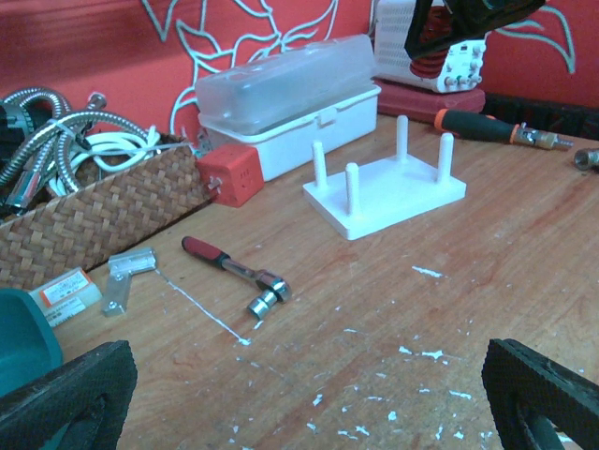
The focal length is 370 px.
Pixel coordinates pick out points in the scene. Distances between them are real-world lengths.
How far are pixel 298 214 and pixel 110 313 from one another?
0.730 ft

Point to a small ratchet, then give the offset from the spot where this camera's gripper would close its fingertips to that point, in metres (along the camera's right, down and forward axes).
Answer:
(234, 267), offset (-0.069, 0.003, 0.253)

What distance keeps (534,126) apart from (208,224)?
0.56 metres

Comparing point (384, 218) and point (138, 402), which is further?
point (384, 218)

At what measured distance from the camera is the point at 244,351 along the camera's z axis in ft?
0.94

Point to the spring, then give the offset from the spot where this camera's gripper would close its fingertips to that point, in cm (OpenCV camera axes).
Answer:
(429, 67), offset (10.8, -17.6, 22.4)

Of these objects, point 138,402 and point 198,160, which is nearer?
point 138,402

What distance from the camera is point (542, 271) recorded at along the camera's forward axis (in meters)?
0.32

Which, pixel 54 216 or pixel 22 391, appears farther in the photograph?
pixel 54 216

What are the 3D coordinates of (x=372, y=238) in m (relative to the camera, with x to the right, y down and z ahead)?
(0.069, 0.009, 0.383)

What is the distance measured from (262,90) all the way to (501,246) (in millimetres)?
330

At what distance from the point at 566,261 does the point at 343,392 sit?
0.23 metres

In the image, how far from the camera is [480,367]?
0.818 feet

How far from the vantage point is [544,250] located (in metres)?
0.34

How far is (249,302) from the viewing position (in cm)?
32.9

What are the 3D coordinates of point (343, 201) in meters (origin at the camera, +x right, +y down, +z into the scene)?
(0.044, -0.033, 0.423)

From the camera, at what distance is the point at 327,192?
1.459ft

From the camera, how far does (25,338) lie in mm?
295

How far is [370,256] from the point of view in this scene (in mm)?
360

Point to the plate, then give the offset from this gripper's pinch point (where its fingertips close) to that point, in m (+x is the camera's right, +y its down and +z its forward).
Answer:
(384, 192), offset (0.091, -0.077, 0.334)
